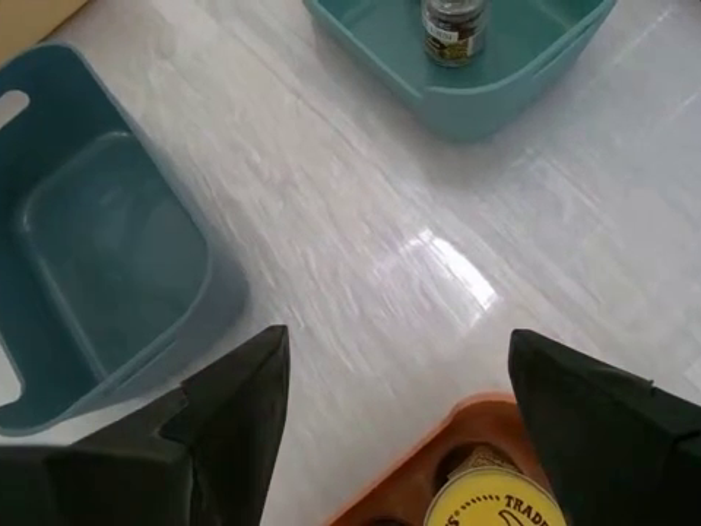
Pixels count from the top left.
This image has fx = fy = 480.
### Please determine the vector pointing from the gripper's fingertips to the dark-lidded jar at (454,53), with components in cm along the camera axes (x right, y down, z forward).
5.1, -15.5, 19.5

### Find x, y, z, in cm, such that the yellow lid is at the fingertip point plus (x, y, z) along the camera axes x right, y down, z forward.
3.4, 6.0, 5.0

